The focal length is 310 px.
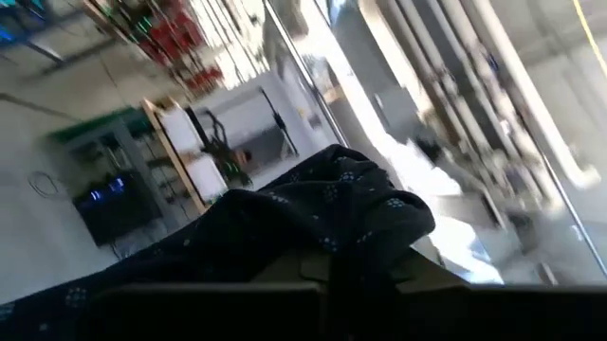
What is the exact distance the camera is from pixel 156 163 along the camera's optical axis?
2.73 metres

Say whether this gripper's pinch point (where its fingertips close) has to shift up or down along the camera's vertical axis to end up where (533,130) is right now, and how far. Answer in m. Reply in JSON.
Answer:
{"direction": "up", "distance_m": 0.270}

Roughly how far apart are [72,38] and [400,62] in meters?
2.92

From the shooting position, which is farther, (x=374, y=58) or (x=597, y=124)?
(x=374, y=58)

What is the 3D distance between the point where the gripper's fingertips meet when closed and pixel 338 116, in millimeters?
3415

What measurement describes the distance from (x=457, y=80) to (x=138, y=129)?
2.61 meters

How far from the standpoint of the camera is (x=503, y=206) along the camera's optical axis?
227.2 centimetres

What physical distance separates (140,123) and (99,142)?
389 millimetres

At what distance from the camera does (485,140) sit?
2198 millimetres

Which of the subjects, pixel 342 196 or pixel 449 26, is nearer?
pixel 342 196

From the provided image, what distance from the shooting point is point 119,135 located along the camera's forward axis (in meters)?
2.63

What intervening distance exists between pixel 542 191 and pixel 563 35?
0.94m

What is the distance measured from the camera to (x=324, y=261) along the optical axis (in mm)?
66

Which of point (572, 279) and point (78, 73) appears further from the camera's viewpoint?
point (78, 73)

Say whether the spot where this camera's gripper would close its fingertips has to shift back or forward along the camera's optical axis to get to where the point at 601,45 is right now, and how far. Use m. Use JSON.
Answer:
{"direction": "forward", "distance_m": 1.369}

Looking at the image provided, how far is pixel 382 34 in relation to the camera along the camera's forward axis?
104.86 inches

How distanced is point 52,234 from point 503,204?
10.317ft

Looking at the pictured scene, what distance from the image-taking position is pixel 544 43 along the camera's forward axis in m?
1.69

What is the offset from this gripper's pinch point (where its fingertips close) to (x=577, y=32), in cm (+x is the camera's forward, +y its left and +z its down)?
(142.5, -137.6, -71.5)

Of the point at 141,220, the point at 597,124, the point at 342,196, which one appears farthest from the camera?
the point at 141,220

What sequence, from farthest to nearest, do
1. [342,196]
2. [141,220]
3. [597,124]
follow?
[141,220] → [597,124] → [342,196]

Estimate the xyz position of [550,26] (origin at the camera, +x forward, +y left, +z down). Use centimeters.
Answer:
(162.4, -132.9, -77.5)

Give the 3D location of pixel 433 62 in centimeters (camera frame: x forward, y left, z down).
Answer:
(231.5, -100.2, -81.9)

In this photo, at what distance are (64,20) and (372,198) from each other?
331.4 centimetres

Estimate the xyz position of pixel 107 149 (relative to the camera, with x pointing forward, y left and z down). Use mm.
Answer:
(2692, 1706, -194)

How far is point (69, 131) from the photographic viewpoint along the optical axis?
256.4cm

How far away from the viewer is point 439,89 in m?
2.38
